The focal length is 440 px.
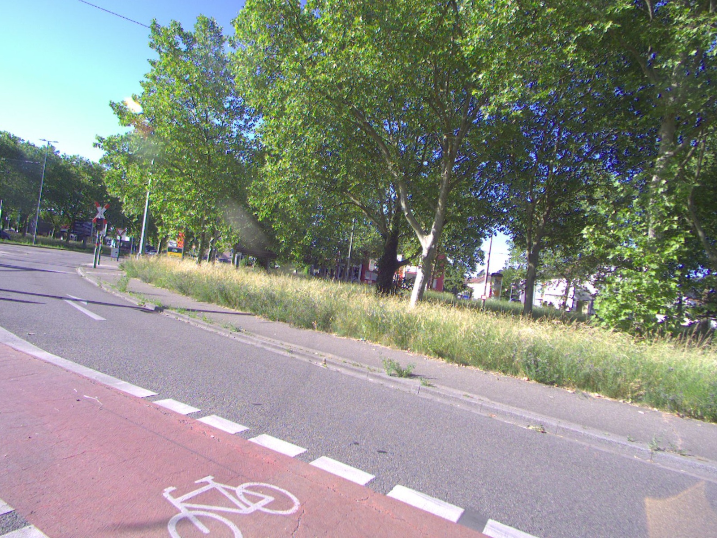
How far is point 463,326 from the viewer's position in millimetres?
10617

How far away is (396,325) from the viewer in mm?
10676

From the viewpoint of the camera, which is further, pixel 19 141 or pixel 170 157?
pixel 19 141

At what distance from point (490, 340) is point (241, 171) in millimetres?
23622

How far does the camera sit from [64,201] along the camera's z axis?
249 ft

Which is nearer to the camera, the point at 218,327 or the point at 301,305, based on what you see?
the point at 218,327

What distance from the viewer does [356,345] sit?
9.83m

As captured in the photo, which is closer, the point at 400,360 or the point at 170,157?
the point at 400,360

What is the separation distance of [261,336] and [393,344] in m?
3.00

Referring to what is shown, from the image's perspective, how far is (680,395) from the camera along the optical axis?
283 inches

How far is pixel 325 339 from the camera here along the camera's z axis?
10.4 meters

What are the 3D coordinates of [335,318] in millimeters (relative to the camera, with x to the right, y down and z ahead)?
(-632, 1293, 11992)

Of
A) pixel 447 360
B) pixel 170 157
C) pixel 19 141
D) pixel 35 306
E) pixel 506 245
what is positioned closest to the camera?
pixel 447 360

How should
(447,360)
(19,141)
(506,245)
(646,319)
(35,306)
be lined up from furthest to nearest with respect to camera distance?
1. (19,141)
2. (506,245)
3. (646,319)
4. (35,306)
5. (447,360)

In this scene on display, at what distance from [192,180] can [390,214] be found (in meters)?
14.8

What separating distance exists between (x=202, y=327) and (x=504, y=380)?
7.11m

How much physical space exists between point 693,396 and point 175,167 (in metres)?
25.2

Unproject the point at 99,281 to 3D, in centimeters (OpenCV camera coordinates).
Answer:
(-1071, 49, 1785)

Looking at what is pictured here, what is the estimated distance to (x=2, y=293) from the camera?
37.8 feet

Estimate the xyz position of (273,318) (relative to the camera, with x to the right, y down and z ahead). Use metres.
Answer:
(-2.43, 1.37, 12.44)

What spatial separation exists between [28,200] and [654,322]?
3310 inches

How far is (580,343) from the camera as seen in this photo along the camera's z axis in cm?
965

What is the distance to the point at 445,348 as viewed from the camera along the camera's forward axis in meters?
9.26
